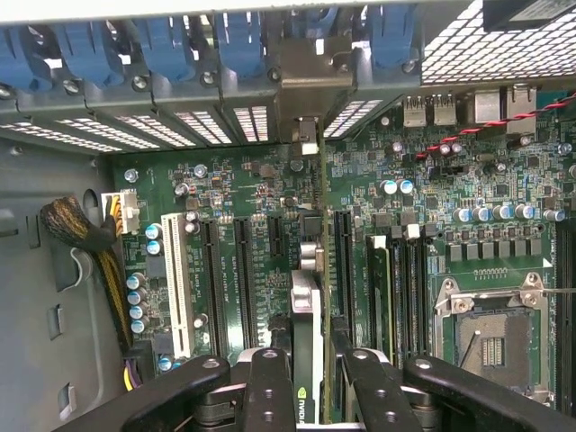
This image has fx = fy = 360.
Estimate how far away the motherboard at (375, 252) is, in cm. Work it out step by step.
True size: about 27.9 cm
Edge pixels: (122, 243), (558, 259)
Size in pixels = sqrt((558 - 122)^2 + (259 - 243)^2) = 436 px
Distance from the camera = focal length * true size / size in pixels = 360 * 27.9 / 436 = 23.0 cm
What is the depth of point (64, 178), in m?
0.17
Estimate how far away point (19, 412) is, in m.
0.14
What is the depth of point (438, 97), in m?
0.20
